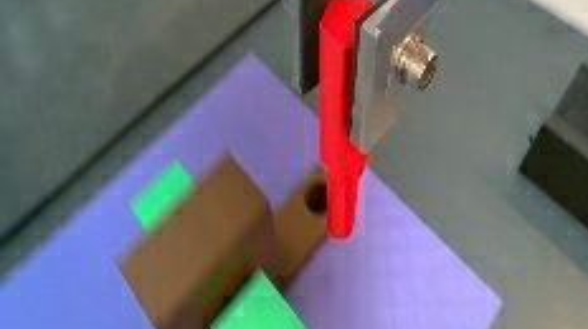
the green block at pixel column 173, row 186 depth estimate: 0.208 m
